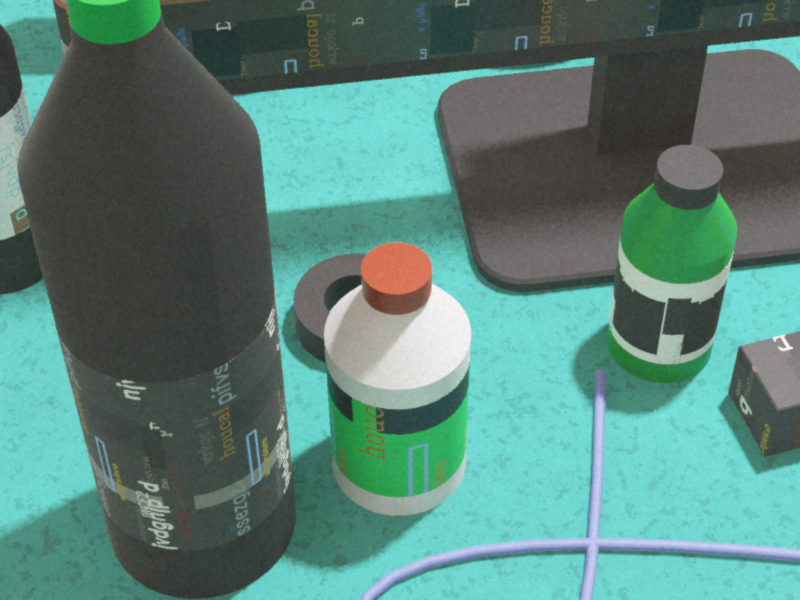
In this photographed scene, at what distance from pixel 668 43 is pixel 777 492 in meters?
0.243

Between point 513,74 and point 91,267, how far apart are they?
0.444 metres

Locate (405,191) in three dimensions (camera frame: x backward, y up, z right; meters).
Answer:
(-0.898, 0.061, 0.003)

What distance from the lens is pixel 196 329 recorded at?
1.933 feet

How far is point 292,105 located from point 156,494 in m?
0.350

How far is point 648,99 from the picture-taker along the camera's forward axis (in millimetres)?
877

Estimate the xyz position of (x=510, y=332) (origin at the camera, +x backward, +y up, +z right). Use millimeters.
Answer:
(-826, -17, 57)

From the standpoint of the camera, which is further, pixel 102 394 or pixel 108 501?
pixel 108 501

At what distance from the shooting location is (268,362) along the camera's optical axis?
64.0 centimetres

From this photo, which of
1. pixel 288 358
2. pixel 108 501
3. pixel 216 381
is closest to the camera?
pixel 216 381

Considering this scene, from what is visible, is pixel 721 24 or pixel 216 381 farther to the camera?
pixel 721 24

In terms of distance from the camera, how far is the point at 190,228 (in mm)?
552

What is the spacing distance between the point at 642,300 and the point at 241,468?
8.71 inches

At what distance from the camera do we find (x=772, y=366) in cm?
76.1

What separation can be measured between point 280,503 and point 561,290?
217mm

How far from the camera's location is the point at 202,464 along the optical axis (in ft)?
2.125

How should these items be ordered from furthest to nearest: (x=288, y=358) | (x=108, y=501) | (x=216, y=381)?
(x=288, y=358)
(x=108, y=501)
(x=216, y=381)

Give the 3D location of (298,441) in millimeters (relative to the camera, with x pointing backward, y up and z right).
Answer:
(-780, -69, -50)

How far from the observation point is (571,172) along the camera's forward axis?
2.928 ft

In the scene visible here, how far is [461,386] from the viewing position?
70.4 cm

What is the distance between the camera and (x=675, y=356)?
788 mm

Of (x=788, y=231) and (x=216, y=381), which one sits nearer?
(x=216, y=381)

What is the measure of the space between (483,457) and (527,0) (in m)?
0.230
